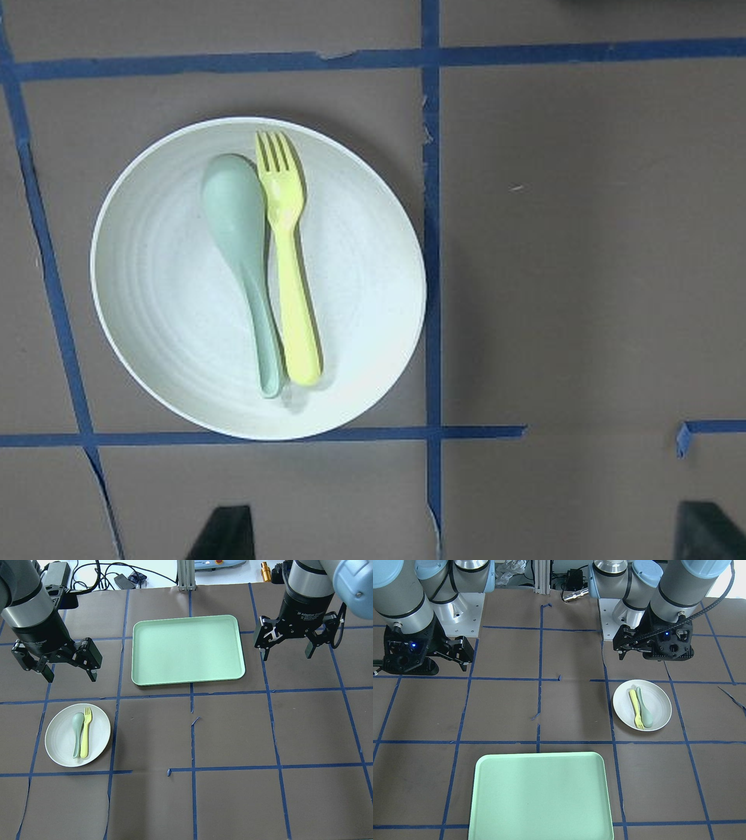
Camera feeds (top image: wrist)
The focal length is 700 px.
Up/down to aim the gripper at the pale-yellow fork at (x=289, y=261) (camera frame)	up
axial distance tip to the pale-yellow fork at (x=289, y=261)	27.8 centimetres
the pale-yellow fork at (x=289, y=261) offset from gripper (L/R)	9.2 centimetres to the left
